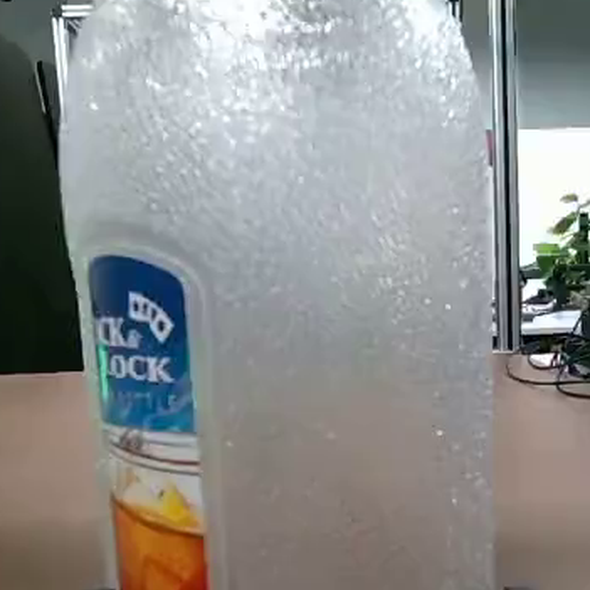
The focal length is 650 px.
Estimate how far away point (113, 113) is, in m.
0.110
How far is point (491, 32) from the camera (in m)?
1.295
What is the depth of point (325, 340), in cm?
11.3
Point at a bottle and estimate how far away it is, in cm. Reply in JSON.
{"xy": [335, 382], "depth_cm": 11.5}
